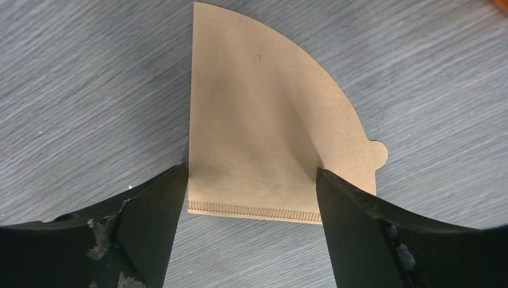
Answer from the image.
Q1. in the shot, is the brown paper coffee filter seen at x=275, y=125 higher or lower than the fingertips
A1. Higher.

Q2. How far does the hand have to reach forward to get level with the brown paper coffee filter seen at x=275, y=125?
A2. 17 millimeters.

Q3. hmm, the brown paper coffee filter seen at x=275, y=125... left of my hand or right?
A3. Right.

